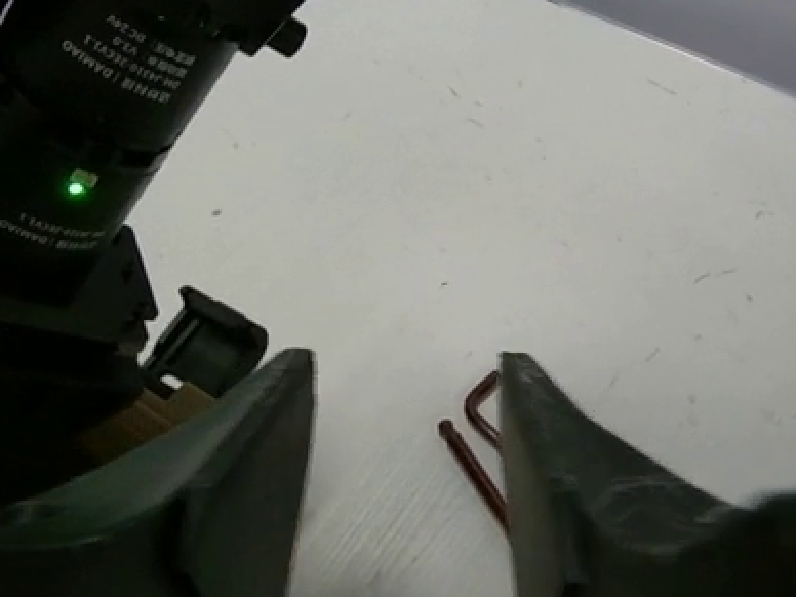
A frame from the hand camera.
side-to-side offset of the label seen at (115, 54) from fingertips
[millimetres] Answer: 78 mm left
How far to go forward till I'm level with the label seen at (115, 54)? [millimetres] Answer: 95 mm
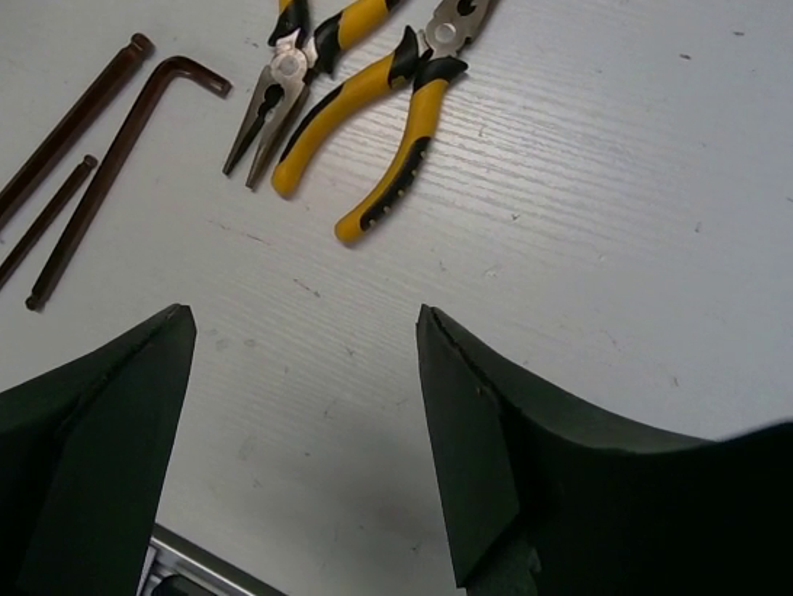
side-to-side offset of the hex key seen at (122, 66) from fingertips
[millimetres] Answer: 102 mm left
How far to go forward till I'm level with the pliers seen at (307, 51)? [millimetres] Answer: 167 mm
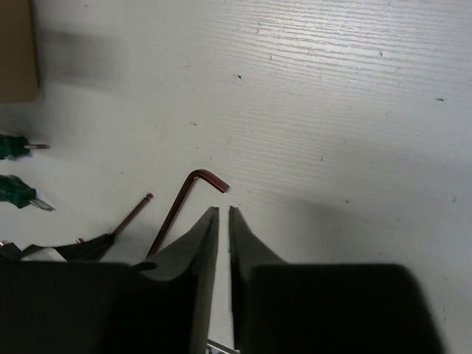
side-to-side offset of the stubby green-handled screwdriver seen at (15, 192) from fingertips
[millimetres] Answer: 284 mm left
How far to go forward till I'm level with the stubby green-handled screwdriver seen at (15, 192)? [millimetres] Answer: 143 mm
